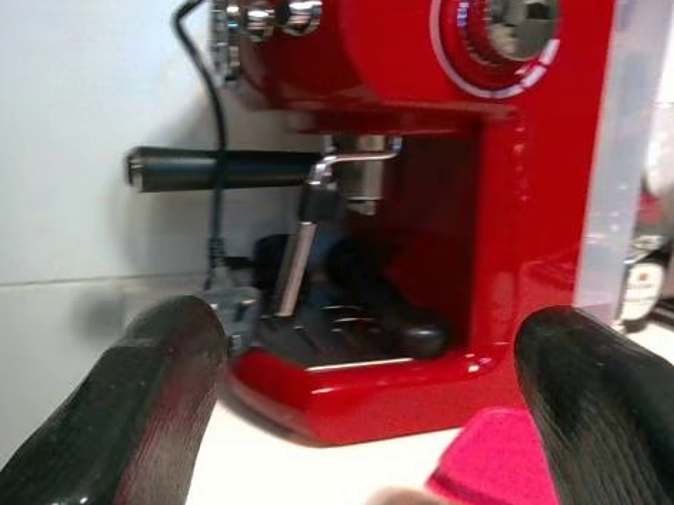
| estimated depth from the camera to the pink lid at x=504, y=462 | 19.8 centimeters |
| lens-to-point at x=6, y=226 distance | 47.6 centimeters |
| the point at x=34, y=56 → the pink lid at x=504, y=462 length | 46.1 centimeters |
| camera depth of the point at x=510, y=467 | 19.6 centimeters |
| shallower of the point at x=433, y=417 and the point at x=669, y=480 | the point at x=669, y=480 |
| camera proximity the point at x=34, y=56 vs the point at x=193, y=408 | the point at x=193, y=408 |
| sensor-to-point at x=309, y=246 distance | 33.1 centimeters |
